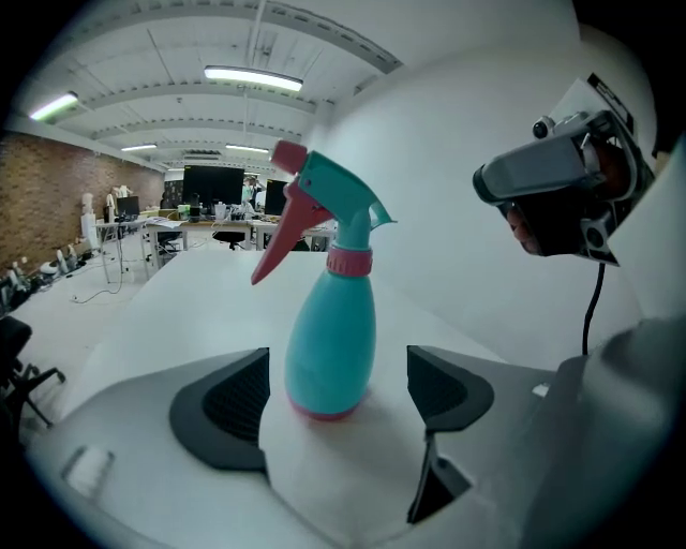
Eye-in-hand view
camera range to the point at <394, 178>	118.9 centimetres
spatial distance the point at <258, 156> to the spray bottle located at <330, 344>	649.3 centimetres
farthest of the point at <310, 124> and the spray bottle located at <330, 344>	the point at <310, 124>
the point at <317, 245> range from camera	204.5 centimetres
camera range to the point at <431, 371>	5.8 centimetres
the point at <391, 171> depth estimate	120.6 centimetres
